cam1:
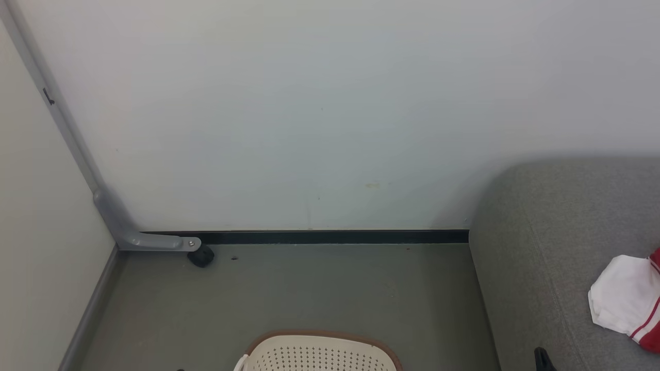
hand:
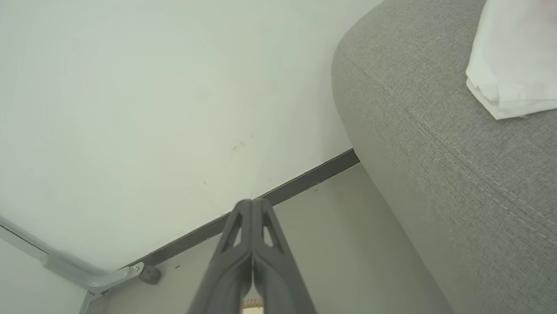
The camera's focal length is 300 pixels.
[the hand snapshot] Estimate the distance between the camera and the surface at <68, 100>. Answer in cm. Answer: About 59.0 centimetres.
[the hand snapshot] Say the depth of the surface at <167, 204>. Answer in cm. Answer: Estimated at 76.7 centimetres.
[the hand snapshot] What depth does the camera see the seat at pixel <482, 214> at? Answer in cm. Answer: 20.2 centimetres.
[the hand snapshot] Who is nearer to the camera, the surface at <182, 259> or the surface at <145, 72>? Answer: That would be the surface at <145, 72>.
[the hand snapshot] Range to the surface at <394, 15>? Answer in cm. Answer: Looks like 41.1 centimetres.
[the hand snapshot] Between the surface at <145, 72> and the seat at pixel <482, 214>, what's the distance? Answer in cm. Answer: About 58.6 centimetres, straight-line.
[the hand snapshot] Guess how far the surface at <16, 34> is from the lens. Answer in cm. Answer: Close to 51.7 centimetres.
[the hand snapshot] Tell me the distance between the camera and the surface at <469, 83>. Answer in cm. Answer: I'd estimate 24.4 centimetres.
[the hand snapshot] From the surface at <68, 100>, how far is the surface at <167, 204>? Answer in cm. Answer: Approximately 32.5 centimetres.
